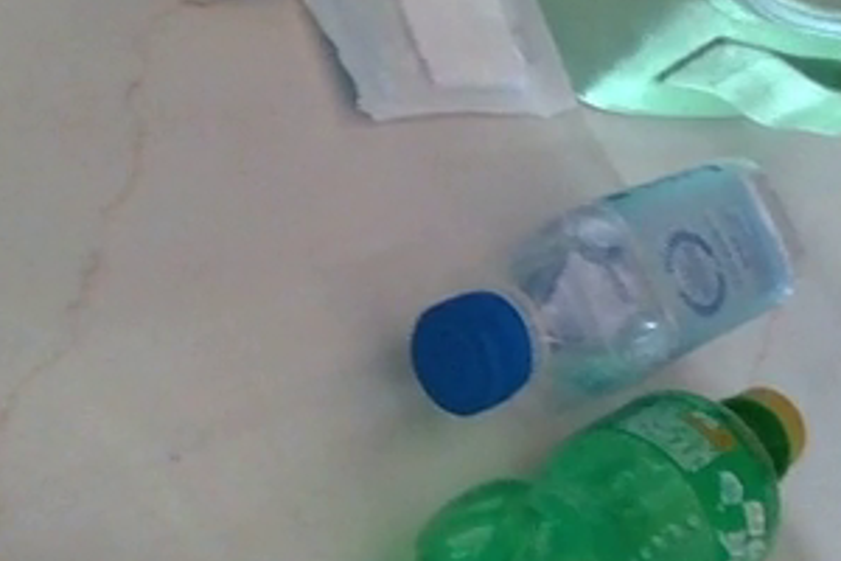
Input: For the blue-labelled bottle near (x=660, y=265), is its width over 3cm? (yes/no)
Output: Yes.
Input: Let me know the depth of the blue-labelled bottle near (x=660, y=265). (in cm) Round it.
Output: 34cm.
